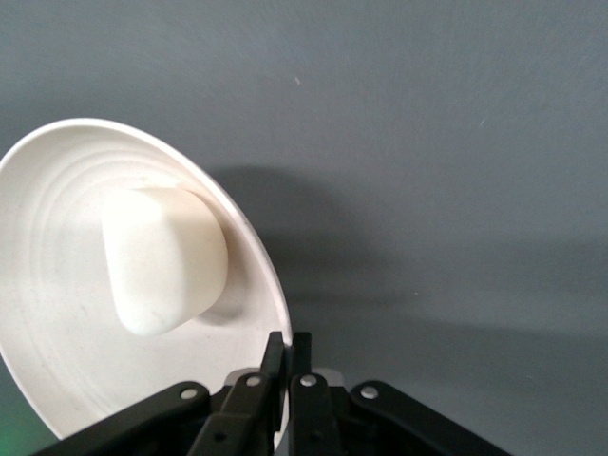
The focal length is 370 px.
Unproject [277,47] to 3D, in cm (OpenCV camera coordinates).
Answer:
(-1.7, -10.9, 21.9)

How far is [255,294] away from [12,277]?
14.2cm

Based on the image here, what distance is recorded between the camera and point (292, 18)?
0.21 m

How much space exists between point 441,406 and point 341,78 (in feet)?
0.74

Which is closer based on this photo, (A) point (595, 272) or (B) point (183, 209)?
(B) point (183, 209)

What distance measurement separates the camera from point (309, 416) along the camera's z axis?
94mm

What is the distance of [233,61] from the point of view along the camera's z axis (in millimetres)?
227

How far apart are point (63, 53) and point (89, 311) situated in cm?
17.7

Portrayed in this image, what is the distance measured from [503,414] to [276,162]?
224 mm

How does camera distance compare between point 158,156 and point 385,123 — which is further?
point 385,123

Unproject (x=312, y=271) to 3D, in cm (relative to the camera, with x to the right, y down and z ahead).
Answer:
(0.4, 2.8, 24.7)

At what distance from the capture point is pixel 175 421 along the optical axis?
10.2 centimetres

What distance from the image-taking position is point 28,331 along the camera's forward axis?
215 mm

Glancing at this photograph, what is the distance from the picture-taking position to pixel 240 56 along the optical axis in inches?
8.86

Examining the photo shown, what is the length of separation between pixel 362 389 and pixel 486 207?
0.15 metres

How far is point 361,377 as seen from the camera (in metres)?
0.26

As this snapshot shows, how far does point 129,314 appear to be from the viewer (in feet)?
0.55

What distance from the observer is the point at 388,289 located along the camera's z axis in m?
0.24

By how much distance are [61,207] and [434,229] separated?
215 millimetres

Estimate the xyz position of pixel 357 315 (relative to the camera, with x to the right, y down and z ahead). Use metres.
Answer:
(0.035, 0.058, 0.248)

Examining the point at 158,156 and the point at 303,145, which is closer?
the point at 158,156
